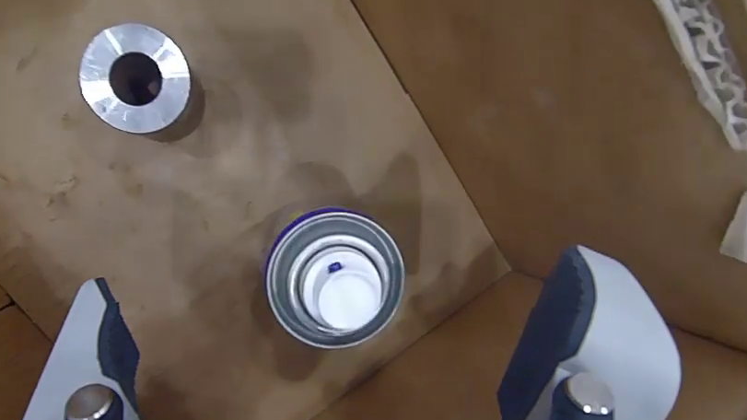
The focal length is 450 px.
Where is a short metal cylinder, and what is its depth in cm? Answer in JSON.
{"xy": [136, 81], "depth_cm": 17.4}
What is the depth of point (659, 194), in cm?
12.7
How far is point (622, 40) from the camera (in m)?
0.107
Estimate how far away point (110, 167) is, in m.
0.207
